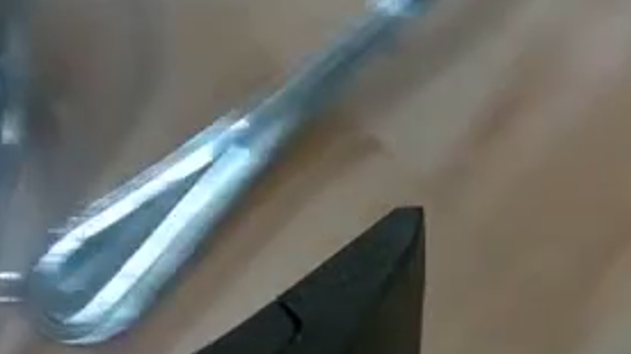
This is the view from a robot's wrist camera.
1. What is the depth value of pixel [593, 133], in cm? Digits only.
12.7
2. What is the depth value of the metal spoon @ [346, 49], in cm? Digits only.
13.4
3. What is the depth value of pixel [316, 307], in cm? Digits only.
7.6
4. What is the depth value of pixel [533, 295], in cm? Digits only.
13.5
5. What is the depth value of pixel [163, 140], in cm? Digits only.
14.5
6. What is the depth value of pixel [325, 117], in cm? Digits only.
13.8
